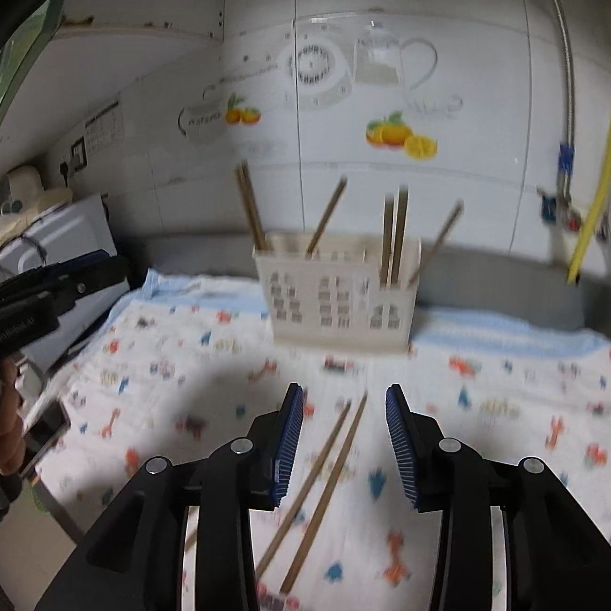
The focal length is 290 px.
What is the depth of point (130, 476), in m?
0.228
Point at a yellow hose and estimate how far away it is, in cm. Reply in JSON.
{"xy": [581, 242], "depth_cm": 32.7}
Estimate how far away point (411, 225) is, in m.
0.412
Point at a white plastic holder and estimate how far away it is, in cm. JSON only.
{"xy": [325, 298], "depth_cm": 34.1}
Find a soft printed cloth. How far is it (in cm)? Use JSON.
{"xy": [179, 372], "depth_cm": 36.2}
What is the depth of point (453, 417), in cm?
30.2
